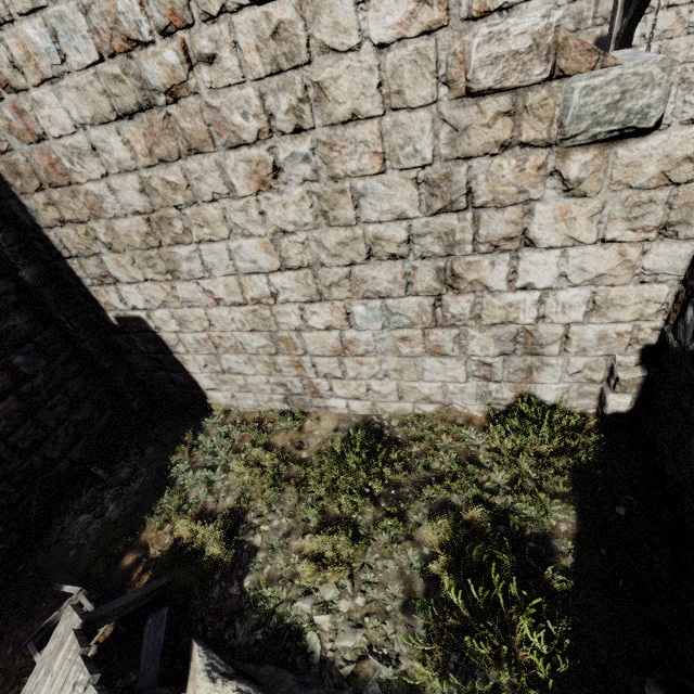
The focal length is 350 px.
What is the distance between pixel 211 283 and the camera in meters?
4.88

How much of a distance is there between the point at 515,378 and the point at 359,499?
261 cm

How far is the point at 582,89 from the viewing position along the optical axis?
2656 mm

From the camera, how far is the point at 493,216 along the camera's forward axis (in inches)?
136

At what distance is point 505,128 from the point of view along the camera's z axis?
299 centimetres

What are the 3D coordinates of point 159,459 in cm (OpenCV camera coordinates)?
(-335, 201, 621)

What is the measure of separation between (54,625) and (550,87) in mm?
7289

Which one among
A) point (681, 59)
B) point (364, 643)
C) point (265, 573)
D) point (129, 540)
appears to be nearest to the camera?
point (364, 643)

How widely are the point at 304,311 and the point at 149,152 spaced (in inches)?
99.2

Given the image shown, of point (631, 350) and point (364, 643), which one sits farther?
point (631, 350)

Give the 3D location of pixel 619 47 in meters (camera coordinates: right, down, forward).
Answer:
(4.15, -4.57, 5.29)

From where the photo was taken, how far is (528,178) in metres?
3.18

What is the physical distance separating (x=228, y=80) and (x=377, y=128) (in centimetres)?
148

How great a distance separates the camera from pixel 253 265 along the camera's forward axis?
177 inches

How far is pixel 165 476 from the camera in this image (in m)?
6.02

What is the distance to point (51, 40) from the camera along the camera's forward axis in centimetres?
345

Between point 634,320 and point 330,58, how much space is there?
4028 millimetres

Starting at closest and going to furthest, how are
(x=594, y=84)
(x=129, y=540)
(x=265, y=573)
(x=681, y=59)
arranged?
(x=594, y=84) < (x=265, y=573) < (x=129, y=540) < (x=681, y=59)

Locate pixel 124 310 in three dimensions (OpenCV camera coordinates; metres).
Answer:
(-3.69, -0.60, 5.75)

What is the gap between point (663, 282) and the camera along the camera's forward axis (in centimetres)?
347

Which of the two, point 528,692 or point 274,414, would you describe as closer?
point 528,692

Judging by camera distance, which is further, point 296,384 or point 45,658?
point 296,384

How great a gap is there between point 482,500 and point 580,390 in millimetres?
1946
